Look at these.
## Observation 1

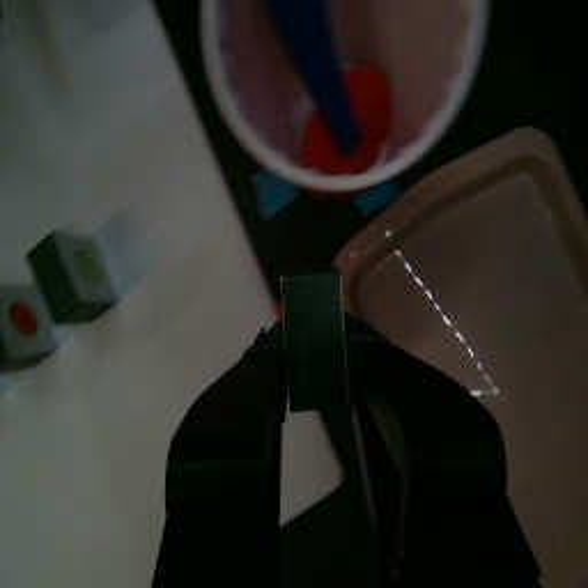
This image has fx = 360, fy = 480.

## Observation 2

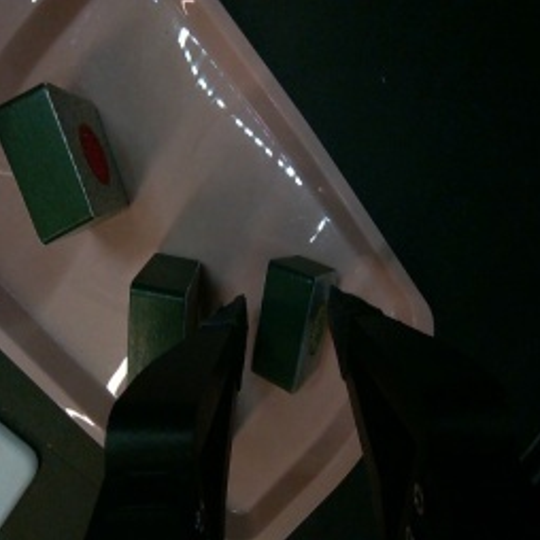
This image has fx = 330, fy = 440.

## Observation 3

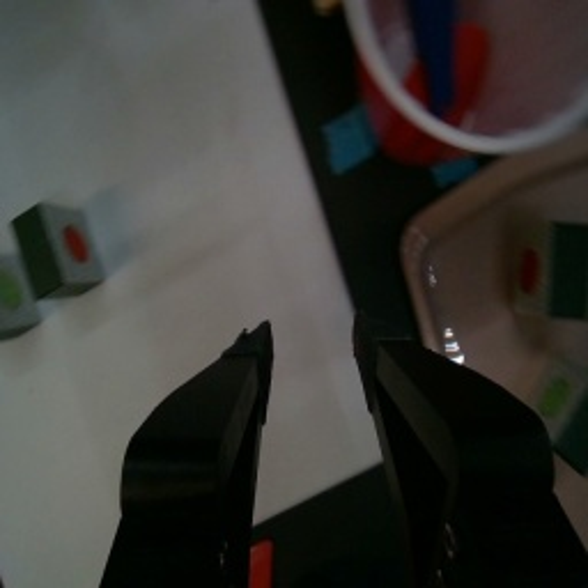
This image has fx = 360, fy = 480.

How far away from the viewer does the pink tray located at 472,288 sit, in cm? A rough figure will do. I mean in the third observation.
Roughly 22 cm from the viewpoint.

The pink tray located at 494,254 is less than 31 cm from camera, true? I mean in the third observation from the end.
yes

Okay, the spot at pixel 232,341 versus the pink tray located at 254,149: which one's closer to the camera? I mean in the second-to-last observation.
Should be the spot at pixel 232,341.

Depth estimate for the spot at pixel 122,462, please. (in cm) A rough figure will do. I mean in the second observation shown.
Somewhere near 7 cm.

